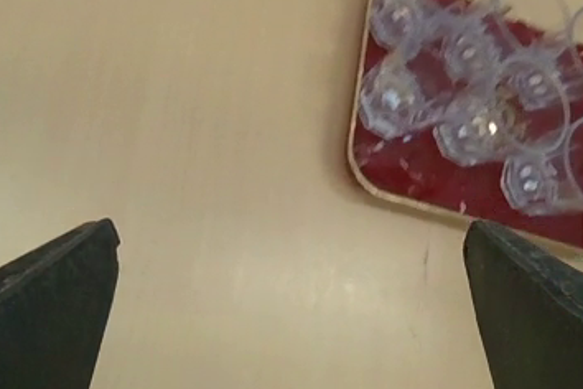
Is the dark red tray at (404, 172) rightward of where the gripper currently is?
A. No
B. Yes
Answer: B
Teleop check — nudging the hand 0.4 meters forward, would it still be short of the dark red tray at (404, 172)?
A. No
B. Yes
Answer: A
